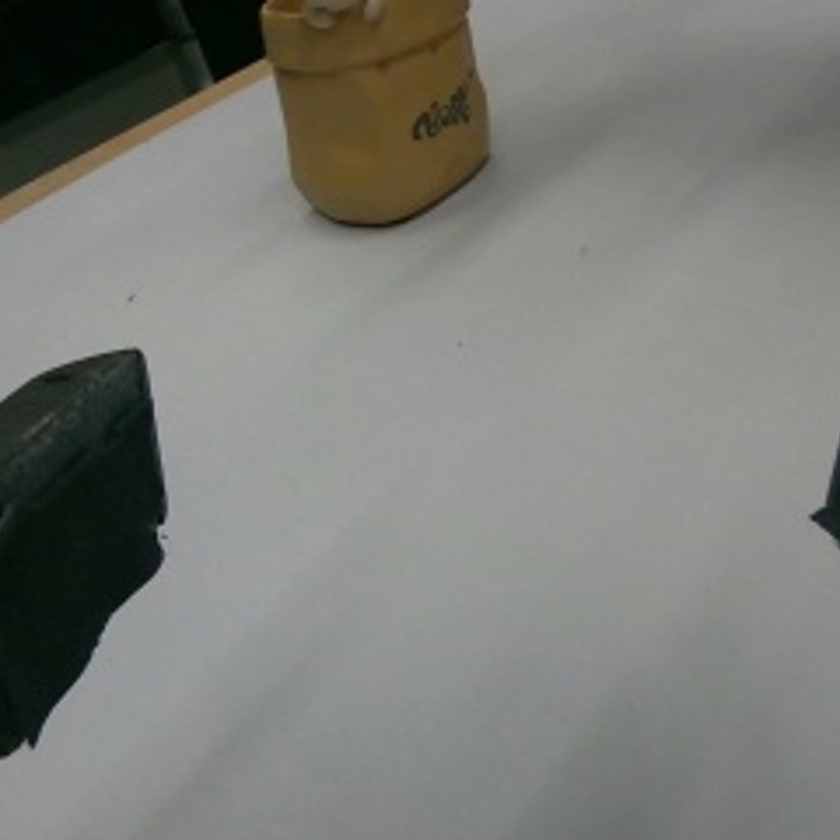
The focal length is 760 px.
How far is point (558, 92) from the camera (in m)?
0.365
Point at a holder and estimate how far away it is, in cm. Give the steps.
Location: (379, 113)
Opposite edges: (286, 121), (482, 84)
Apparent size = sqrt((482 - 286)^2 + (121 - 84)^2) = 199 px
Real size ≈ 7.7 cm
Depth = focal length * real size / apparent size = 760 * 7.7 / 199 = 29.4 cm
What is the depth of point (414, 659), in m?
0.158
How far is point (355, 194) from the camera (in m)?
0.289
